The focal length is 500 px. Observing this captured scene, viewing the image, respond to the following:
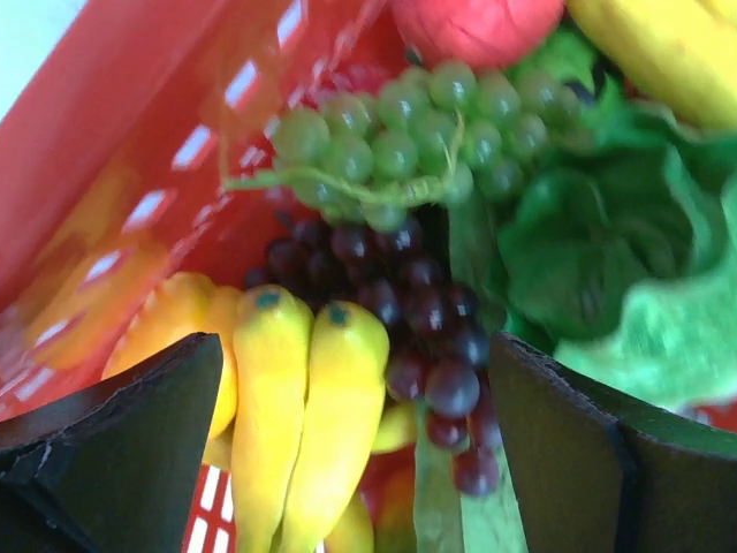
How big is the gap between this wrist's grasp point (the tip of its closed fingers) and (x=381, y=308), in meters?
0.054

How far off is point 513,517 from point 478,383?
0.070m

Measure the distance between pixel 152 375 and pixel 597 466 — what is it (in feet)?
0.284

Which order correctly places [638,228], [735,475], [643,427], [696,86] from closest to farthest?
[735,475] < [643,427] < [638,228] < [696,86]

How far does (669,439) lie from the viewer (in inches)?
2.79

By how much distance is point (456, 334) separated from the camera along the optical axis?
0.192 metres

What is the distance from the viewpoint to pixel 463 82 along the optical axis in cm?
19.0

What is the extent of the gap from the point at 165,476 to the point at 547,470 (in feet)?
0.265

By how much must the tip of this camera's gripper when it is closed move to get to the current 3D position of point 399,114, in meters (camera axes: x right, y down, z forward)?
(0.017, -0.081, 0.038)

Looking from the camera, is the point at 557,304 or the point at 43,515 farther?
the point at 557,304

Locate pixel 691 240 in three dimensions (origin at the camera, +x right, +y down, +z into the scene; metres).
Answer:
(0.101, -0.011, 0.158)

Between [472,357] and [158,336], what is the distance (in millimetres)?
131

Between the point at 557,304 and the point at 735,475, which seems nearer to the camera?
the point at 735,475

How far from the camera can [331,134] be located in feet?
0.606

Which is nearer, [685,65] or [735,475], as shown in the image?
[735,475]

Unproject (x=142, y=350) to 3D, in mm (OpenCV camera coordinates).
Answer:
(-98, 32, 211)

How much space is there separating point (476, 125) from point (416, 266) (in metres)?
0.059

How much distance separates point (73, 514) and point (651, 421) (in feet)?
0.300

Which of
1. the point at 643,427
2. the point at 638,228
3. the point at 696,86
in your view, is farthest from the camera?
the point at 696,86

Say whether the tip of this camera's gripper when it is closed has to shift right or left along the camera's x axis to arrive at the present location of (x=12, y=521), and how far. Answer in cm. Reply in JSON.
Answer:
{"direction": "left", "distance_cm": 3.8}

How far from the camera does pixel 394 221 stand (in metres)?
0.192

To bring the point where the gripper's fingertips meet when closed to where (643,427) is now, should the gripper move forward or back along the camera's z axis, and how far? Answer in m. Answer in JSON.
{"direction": "back", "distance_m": 0.071}

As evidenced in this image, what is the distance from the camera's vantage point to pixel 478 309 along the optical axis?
0.198 m

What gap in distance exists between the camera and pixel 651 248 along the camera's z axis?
0.542 feet

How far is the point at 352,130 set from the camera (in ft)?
0.609

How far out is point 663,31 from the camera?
0.661ft

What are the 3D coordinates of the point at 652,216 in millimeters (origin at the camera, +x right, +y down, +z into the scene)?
(93, -20, 166)
